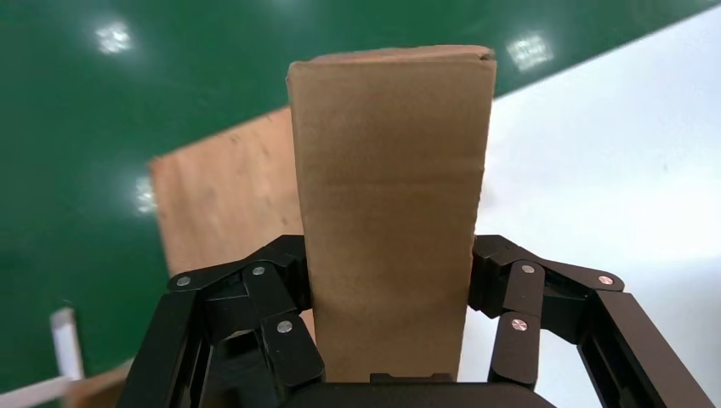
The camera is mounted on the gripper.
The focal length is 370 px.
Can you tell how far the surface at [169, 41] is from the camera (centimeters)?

That's 61.7 cm.

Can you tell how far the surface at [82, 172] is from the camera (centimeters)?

That's 62.2 cm.

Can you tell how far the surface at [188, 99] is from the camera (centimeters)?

That's 61.3 cm.

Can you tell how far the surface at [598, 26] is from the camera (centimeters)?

That's 56.8 cm.

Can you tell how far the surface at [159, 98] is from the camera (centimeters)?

That's 61.6 cm.

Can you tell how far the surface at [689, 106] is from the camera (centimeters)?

That's 54.8 cm.

